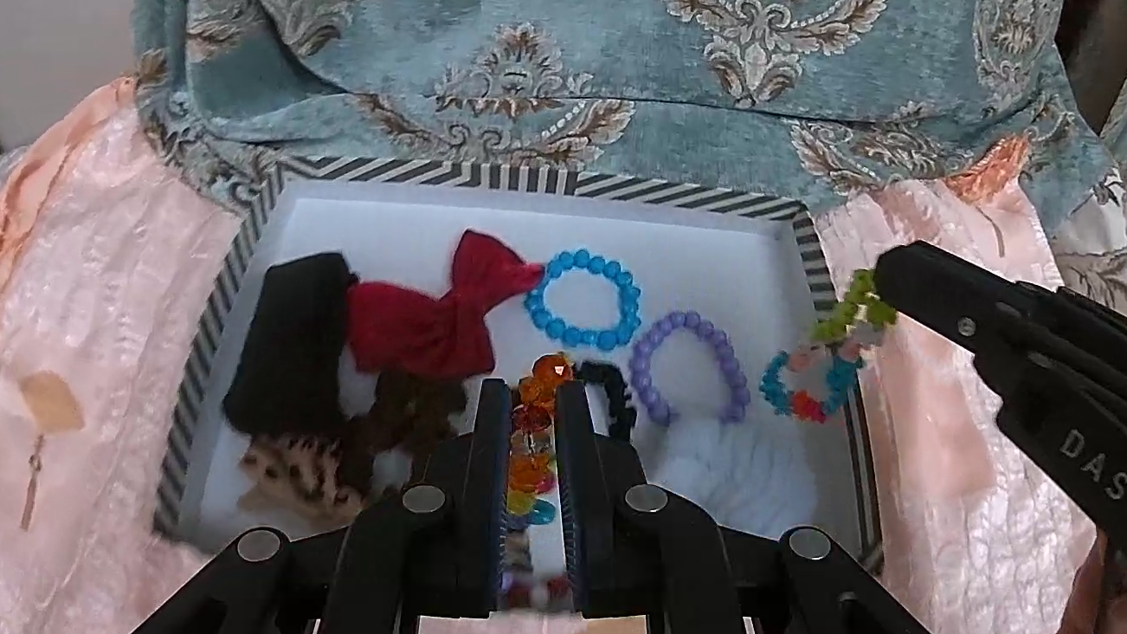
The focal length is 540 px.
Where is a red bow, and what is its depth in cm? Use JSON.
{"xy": [397, 327], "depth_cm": 24.7}
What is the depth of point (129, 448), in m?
0.201
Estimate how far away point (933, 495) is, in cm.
22.0
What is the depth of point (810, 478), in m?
0.229
